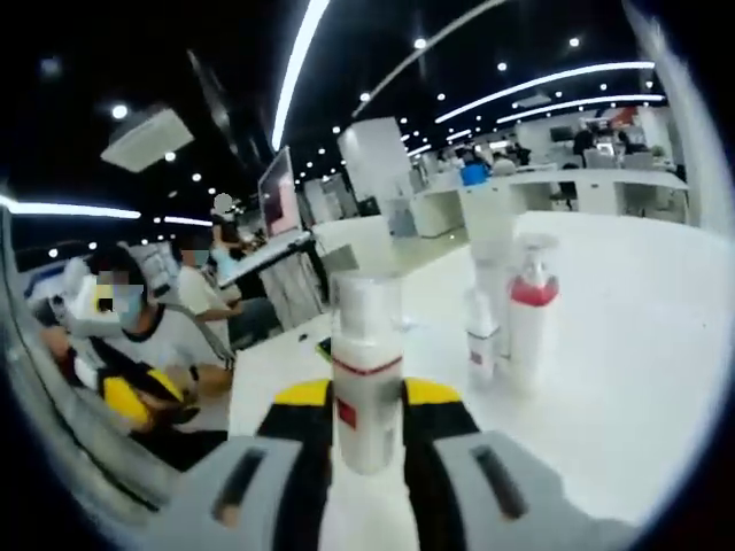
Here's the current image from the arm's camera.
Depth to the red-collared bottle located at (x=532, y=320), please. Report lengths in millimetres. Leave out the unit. 157
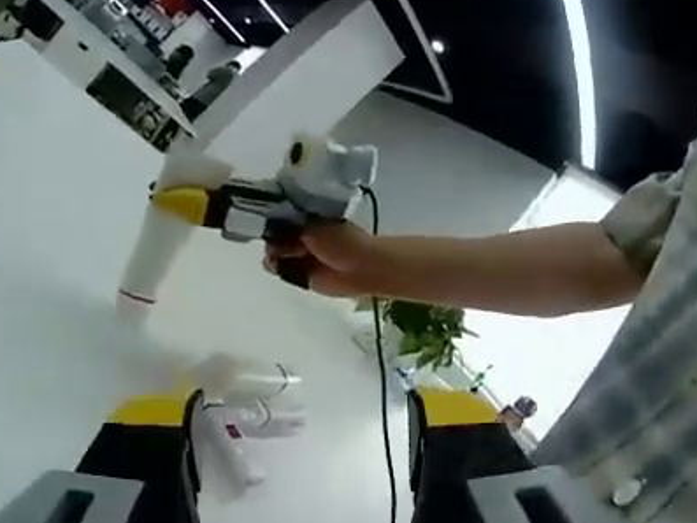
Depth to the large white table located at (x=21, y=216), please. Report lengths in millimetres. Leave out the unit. 267
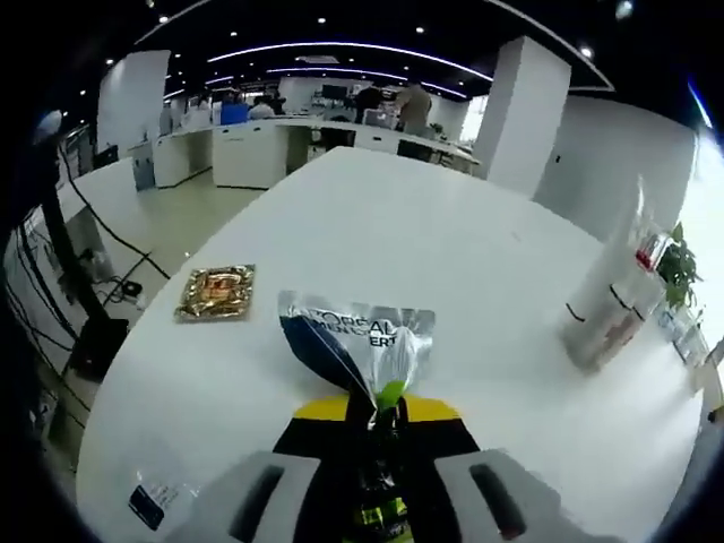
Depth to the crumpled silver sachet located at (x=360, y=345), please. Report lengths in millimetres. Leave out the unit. 113
